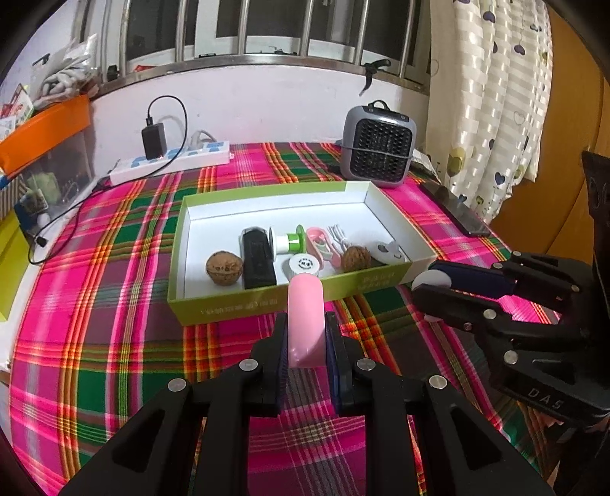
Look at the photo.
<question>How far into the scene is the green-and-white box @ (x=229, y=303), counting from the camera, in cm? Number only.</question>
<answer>16.1</answer>
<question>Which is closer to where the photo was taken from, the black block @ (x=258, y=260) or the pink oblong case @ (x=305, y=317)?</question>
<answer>pink oblong case</answer>
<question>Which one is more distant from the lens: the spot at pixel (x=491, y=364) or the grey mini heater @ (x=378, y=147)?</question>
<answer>grey mini heater @ (x=378, y=147)</answer>
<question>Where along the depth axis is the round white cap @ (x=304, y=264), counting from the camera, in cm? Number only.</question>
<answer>20.2</answer>
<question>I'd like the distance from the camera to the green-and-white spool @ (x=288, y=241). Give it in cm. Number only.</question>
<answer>21.5</answer>
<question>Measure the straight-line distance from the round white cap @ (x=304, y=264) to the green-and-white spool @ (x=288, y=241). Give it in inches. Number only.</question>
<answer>1.1</answer>
